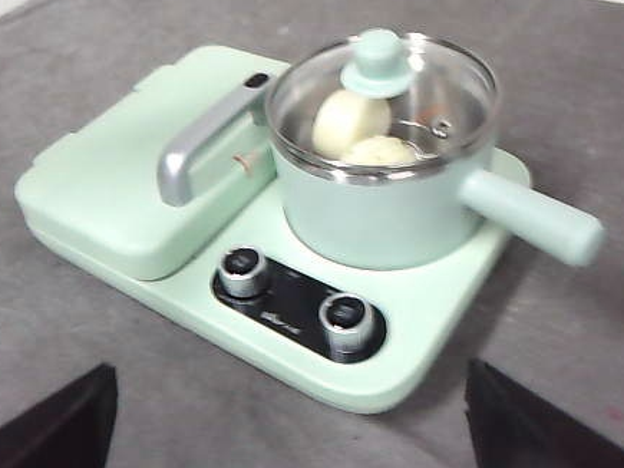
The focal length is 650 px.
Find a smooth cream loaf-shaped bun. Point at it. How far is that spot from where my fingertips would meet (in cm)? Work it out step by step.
Where the fingertips would meet: at (293, 383), depth ≈ 12.3 cm
Smooth cream loaf-shaped bun: at (349, 118), depth ≈ 46.0 cm
Forward = object depth − fingertip depth = 46.0 − 12.3 = 33.7 cm
Right of the fingertips ≈ 4.2 cm
Down from the fingertips ≈ -10.8 cm
Straight-line distance = √(forward² + right² + down²) = √(33.7² + 4.2² + (-10.8)²) = 35.6 cm
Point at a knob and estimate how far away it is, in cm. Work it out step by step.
Location: (243, 266)
Edge pixels: (243, 247), (243, 297)
Span in pixels = 297 − 247 = 50 px
Actual span ≈ 3.6 cm
Depth = focal length × actual span / span in pixels = 650 × 3.6 / 50 = 46.8 cm
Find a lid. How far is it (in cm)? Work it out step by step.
Location: (360, 92)
Edge pixels: (270, 125), (496, 84)
Span in pixels = √((496 − 270)² + (125 − 84)²) = 230 px
Actual span ≈ 15.4 cm
Depth = focal length × actual span / span in pixels = 650 × 15.4 / 230 = 43.5 cm
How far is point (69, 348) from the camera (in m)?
0.506
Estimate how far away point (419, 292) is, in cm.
43.1
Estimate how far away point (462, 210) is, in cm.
42.5
